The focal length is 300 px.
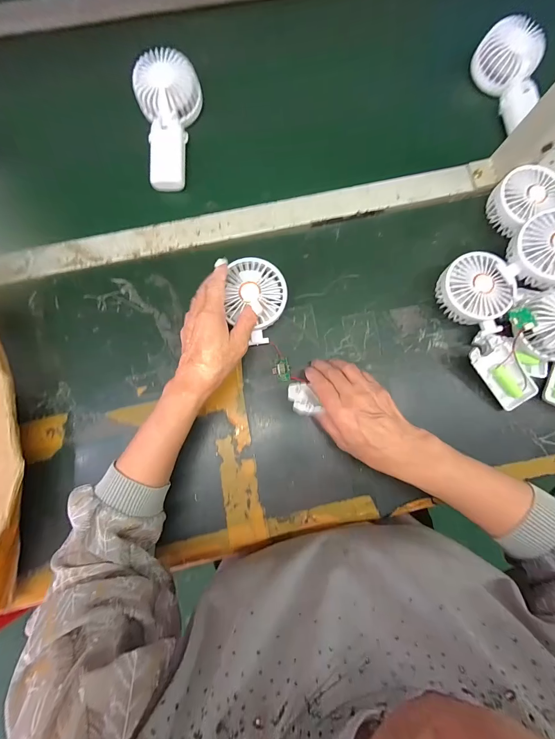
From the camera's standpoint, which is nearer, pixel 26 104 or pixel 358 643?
pixel 358 643

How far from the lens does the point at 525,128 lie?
1.130 feet

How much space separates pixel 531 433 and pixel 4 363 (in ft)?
2.139

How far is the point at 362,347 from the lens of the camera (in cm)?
39.8

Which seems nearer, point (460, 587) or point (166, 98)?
point (460, 587)

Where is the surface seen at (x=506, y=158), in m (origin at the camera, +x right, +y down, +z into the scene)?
(0.308, -0.283, 0.382)

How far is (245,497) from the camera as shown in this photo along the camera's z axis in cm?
37.5

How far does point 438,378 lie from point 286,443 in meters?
0.220

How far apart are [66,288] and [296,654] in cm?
46.7

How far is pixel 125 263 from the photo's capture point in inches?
16.15

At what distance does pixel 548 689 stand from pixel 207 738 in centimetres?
19.7

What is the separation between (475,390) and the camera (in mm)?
385

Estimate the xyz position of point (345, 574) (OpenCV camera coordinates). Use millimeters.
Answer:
(60, 180, 265)

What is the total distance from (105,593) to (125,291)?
33.3cm

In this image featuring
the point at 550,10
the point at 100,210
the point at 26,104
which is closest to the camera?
the point at 550,10

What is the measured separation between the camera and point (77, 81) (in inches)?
22.85

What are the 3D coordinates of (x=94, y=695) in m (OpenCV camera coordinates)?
(-0.105, 0.187, 0.181)

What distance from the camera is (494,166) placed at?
402 mm

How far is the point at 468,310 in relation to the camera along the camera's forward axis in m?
0.360

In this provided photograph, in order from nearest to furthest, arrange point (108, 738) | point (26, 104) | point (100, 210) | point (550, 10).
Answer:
point (108, 738) < point (550, 10) < point (26, 104) < point (100, 210)

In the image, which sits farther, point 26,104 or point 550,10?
point 26,104

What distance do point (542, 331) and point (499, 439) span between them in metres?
0.144

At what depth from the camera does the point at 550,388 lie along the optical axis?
378mm
